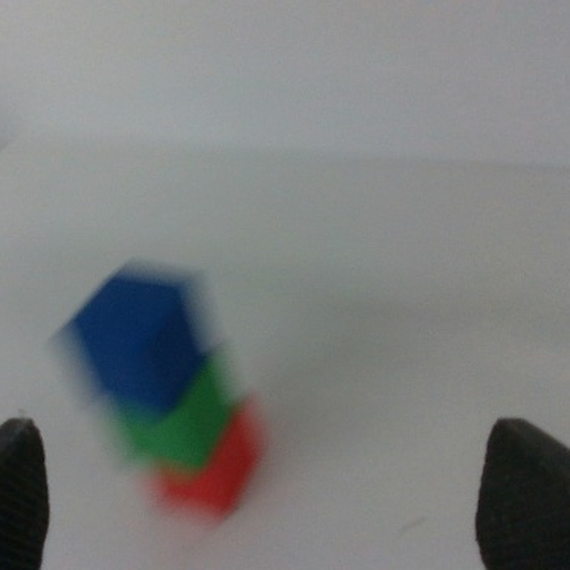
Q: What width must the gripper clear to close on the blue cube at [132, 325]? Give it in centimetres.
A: 6.5
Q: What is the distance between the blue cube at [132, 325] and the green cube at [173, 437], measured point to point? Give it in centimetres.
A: 7.5
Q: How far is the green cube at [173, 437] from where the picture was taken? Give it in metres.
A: 0.380
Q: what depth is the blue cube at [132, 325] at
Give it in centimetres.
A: 34.1
